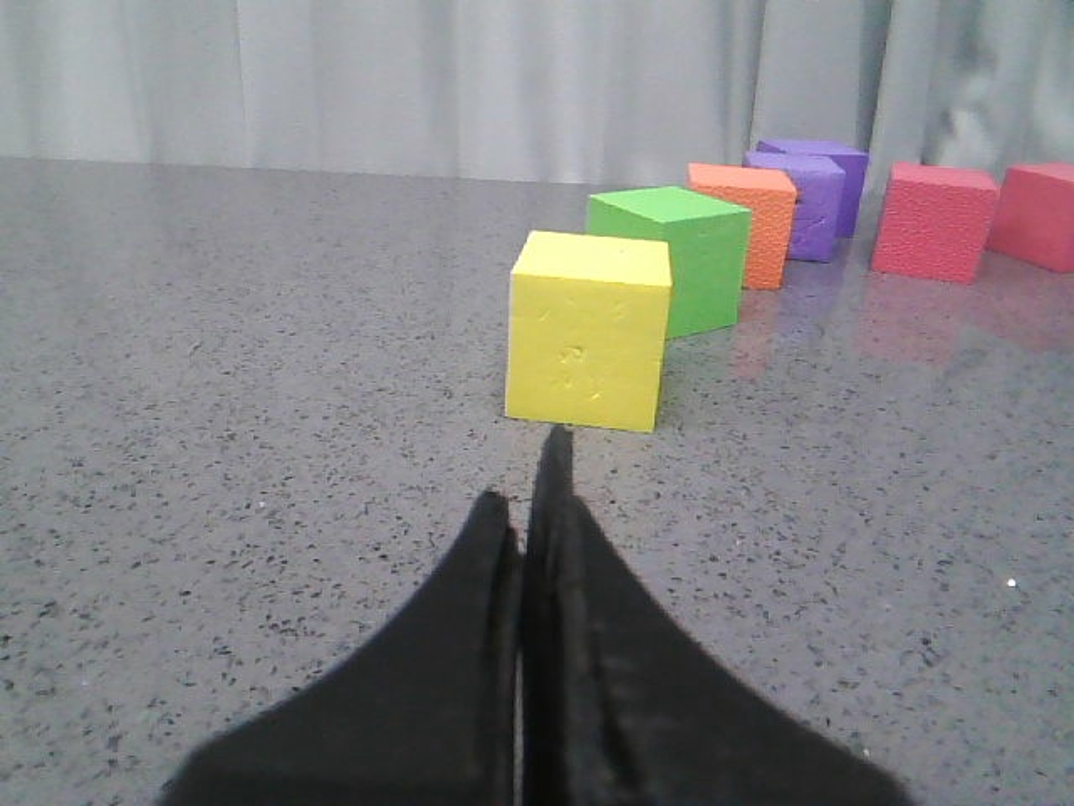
Grasp planning: width of the block @ <591, 298>, in metres? Answer in JSON.
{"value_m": 0.058}

What's the depth of the orange cube in this frame, in metres? Answer in JSON.
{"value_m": 0.474}

What's the distance to the block @ <591, 298> from the camera position, in metres? Answer in JSON.
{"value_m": 0.307}

